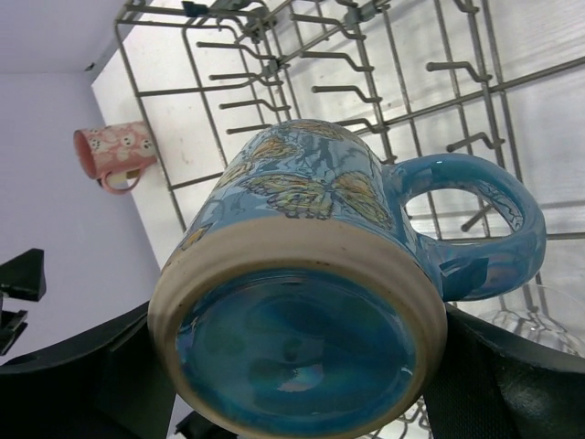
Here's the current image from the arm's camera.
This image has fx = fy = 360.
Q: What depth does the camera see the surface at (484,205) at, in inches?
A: 11.8 inches
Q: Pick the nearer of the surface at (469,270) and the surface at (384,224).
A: the surface at (384,224)
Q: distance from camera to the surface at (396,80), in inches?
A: 12.6 inches
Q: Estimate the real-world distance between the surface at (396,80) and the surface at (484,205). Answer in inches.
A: 5.2 inches
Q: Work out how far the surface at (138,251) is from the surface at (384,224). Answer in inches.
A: 35.7 inches
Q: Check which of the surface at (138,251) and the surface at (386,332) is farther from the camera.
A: the surface at (138,251)
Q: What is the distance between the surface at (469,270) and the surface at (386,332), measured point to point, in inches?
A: 1.7 inches
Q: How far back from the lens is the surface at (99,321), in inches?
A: 32.5 inches
